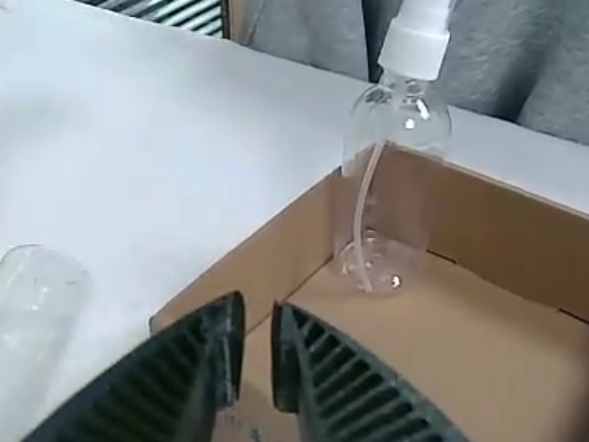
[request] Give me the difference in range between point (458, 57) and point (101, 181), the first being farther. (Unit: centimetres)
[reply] 9.5 cm
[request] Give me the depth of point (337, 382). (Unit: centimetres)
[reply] 11.2 cm
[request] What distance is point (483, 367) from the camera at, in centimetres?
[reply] 31.2 cm
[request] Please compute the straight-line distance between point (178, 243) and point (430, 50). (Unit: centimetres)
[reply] 17.3 cm
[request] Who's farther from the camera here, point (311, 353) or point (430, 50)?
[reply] point (430, 50)
